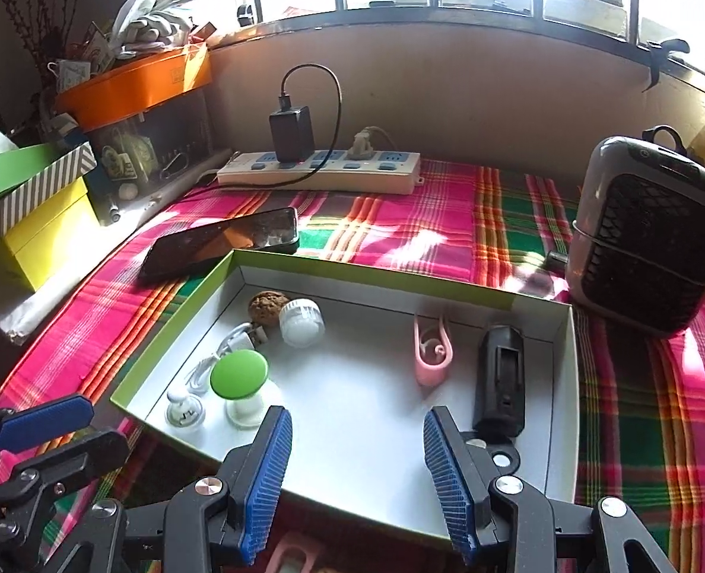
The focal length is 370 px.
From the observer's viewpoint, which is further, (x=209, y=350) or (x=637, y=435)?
(x=209, y=350)

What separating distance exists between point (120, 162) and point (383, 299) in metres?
0.511

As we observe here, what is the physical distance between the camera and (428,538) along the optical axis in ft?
0.372

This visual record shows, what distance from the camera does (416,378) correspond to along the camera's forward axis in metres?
0.207

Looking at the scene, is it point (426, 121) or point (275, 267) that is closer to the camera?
point (275, 267)

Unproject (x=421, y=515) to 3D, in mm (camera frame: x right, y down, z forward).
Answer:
(33, 107, 146)

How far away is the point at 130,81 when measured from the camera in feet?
1.235

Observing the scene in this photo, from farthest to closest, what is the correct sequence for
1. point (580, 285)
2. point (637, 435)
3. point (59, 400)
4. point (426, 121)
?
point (426, 121) → point (580, 285) → point (637, 435) → point (59, 400)

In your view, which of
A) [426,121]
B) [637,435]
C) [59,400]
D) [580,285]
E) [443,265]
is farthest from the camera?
[426,121]

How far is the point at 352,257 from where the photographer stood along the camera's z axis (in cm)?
30.4

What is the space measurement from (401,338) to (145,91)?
0.476 m

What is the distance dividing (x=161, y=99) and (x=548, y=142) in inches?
21.51

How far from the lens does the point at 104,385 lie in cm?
22.1

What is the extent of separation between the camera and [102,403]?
21.0 centimetres

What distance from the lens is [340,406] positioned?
7.79 inches

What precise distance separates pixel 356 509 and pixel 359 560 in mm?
27

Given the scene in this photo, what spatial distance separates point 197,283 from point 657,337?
38.3cm

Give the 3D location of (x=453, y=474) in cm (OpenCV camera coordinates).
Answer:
(2.6, 4.8, 8.2)

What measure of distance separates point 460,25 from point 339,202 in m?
0.306

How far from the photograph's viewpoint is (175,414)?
0.179 metres

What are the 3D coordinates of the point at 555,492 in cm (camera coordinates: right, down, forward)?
(9.5, 9.3, 13.0)

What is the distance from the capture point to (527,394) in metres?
0.189

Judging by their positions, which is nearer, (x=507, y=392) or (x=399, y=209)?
(x=507, y=392)
